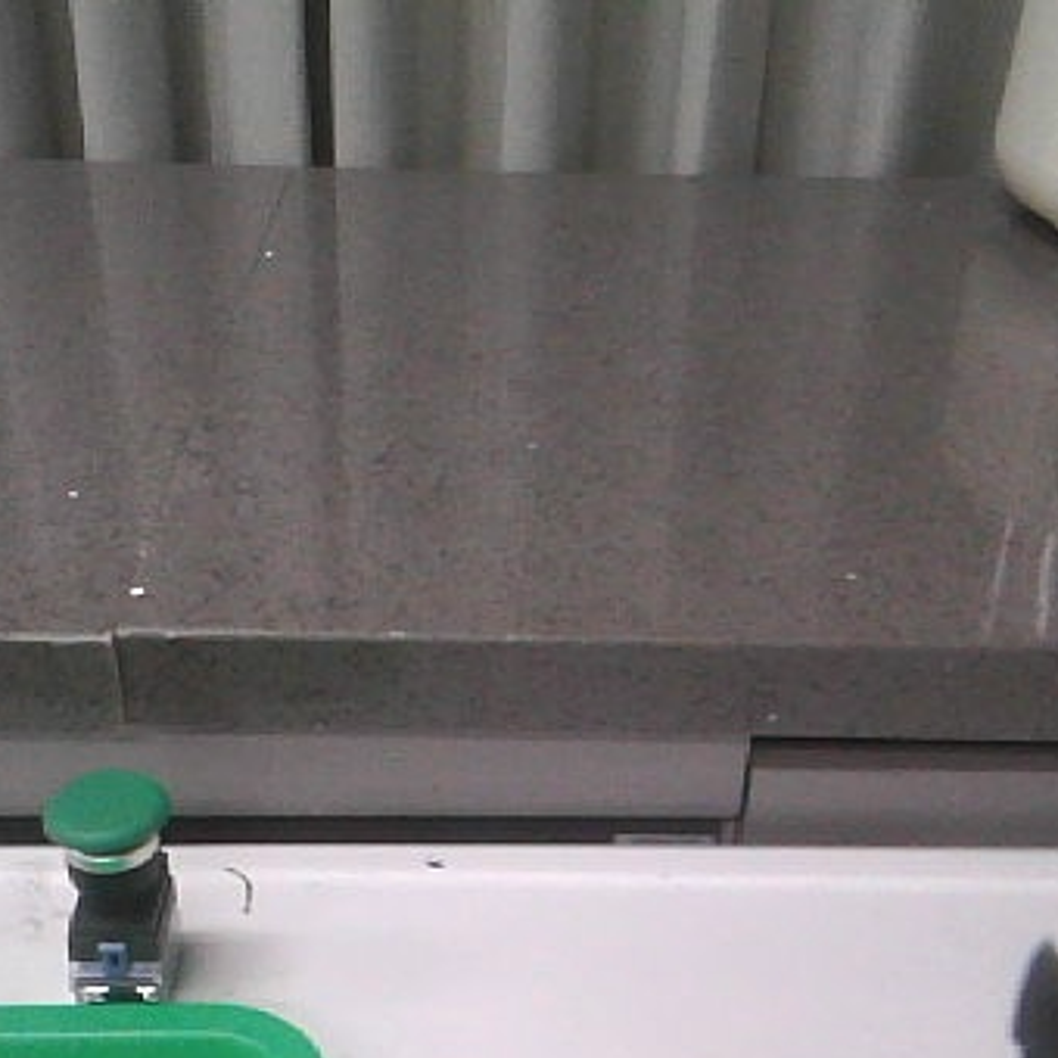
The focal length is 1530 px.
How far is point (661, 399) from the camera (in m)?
0.713
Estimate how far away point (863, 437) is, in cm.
68.1
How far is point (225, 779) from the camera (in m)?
0.572
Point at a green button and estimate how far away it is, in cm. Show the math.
Position in the image: (113, 810)
Edges: (45, 812), (169, 812)
Size in pixels = 169 - 45 = 124 px
True size ≈ 3.7 cm
Depth = focal length × true size / size in pixels = 1530 × 3.7 / 124 = 45.7 cm
